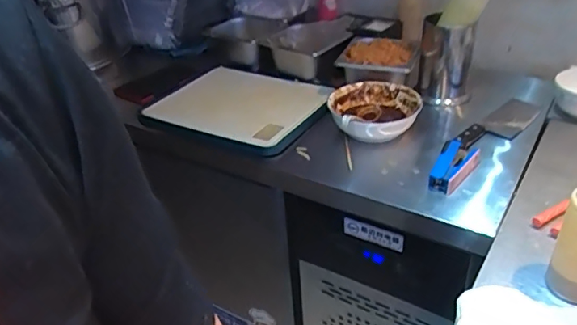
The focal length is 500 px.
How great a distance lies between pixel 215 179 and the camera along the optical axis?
3.336 ft

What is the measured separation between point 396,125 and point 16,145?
2.514ft

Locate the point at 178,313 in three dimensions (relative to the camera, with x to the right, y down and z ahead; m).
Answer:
(-0.071, 0.097, 0.319)

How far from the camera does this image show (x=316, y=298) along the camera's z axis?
3.435 ft

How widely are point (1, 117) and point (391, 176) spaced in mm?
724

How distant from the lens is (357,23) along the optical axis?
46.26 inches

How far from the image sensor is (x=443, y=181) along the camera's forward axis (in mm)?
790

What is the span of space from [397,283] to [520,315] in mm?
360

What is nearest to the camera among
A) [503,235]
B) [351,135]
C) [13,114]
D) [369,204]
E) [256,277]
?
[13,114]

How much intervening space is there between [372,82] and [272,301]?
552 mm

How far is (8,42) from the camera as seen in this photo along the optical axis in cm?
19.3

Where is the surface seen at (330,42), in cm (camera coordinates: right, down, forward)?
(9.1, -26.2, 109.5)

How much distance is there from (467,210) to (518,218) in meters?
0.074

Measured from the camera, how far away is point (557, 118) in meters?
1.020

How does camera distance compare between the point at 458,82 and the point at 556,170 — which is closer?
the point at 556,170

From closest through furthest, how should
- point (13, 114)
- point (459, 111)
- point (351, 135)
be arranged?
point (13, 114) → point (351, 135) → point (459, 111)

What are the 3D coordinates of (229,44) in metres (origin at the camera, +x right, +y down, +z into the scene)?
(-0.145, -0.290, 1.226)

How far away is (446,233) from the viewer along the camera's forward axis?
75.1cm

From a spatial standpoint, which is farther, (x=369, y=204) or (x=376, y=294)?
(x=376, y=294)

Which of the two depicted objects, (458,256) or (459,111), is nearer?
(458,256)

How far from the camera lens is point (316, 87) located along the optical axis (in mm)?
1109

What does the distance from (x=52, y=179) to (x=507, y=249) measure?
64.5cm

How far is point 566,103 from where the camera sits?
3.351ft
